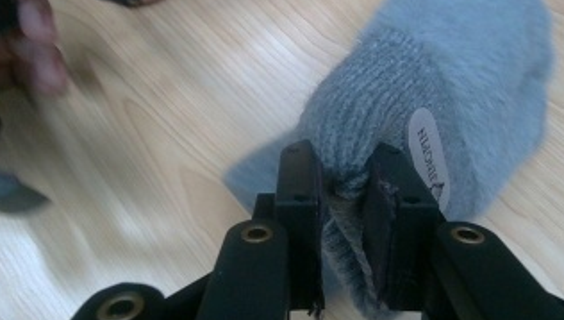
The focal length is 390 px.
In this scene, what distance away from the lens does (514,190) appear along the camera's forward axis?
221 mm

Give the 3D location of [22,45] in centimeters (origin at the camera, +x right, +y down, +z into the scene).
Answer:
(-12.8, -5.7, 19.7)

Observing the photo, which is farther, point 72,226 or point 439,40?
point 72,226

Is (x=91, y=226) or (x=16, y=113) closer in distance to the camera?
(x=91, y=226)

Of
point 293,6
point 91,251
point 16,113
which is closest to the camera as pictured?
point 91,251

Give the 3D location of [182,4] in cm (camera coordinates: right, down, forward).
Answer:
(-6.7, -10.7, 26.8)

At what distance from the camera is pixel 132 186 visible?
217 millimetres

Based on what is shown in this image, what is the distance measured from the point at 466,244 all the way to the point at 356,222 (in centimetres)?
3.9

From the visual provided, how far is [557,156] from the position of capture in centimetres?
23.0

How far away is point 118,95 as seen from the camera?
0.785 ft

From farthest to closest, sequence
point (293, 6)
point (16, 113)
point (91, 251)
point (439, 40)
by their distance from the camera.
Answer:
point (293, 6) → point (16, 113) → point (91, 251) → point (439, 40)

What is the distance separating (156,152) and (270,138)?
6.6cm

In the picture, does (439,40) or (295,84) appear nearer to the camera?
(439,40)

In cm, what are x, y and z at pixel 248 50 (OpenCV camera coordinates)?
(-2.1, -7.1, 25.5)

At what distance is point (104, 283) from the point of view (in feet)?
0.65

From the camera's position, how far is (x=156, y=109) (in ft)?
0.78

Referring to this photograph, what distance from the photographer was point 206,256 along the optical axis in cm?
20.4

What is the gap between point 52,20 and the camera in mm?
181

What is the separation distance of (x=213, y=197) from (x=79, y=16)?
156mm

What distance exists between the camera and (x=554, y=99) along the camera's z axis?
0.25m

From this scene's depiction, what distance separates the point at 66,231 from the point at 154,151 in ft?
0.20

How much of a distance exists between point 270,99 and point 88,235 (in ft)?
0.41

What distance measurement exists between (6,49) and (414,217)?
0.781 ft
